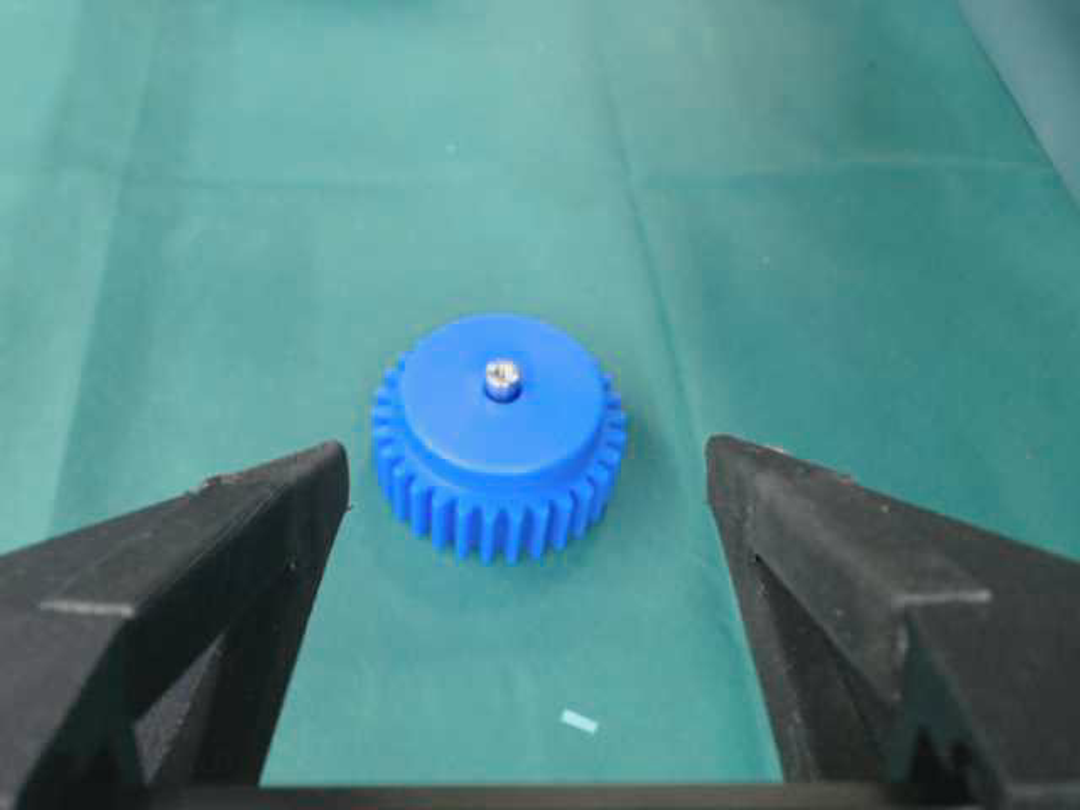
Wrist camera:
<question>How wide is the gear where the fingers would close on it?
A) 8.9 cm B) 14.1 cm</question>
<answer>A) 8.9 cm</answer>
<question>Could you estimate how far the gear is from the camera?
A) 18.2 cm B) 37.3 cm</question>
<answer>B) 37.3 cm</answer>
